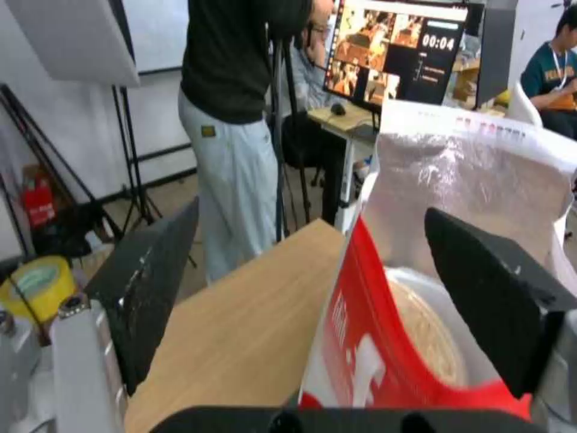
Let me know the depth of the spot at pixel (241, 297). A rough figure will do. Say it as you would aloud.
sixty-five centimetres
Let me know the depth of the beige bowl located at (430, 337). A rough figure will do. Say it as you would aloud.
forty-four centimetres
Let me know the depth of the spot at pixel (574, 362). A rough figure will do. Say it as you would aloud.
seven centimetres
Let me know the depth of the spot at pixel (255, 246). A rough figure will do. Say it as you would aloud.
one hundred twenty-two centimetres
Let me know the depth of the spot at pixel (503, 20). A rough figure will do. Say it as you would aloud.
one hundred eighty-two centimetres
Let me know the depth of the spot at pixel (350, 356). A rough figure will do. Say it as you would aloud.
twenty-nine centimetres
